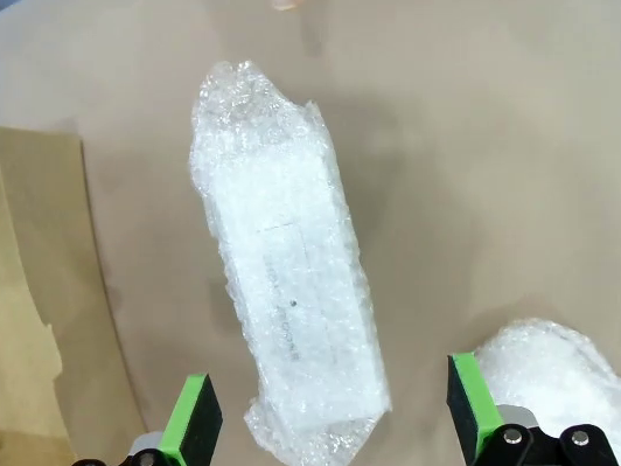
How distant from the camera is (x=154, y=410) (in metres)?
0.273

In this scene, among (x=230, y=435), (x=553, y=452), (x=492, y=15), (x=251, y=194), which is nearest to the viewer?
(x=553, y=452)

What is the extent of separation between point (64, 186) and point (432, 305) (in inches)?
9.30

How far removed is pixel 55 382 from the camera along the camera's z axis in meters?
0.187

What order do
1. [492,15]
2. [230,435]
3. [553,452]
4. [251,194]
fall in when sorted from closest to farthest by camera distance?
[553,452] → [251,194] → [492,15] → [230,435]

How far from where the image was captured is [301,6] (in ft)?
0.766

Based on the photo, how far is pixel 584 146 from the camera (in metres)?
0.229

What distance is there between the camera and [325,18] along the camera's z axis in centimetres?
23.4

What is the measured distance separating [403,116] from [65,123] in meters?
0.223

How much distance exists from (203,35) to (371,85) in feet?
0.357

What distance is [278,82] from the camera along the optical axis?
0.788ft

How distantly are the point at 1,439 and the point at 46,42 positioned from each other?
33.7cm

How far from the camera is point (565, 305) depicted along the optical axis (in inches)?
9.56

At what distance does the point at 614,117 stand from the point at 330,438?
0.264 metres

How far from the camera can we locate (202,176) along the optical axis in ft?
0.563

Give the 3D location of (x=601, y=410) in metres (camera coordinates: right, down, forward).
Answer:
(0.151, 0.090, 0.169)

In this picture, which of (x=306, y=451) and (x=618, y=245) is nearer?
(x=306, y=451)

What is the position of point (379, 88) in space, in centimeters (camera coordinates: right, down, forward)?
(4.0, -8.5, 23.6)

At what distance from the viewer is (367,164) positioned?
242 millimetres

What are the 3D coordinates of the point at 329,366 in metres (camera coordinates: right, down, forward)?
(0.008, 0.057, 0.176)

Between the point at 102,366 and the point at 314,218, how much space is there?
174 mm

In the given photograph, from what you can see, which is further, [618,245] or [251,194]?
[618,245]
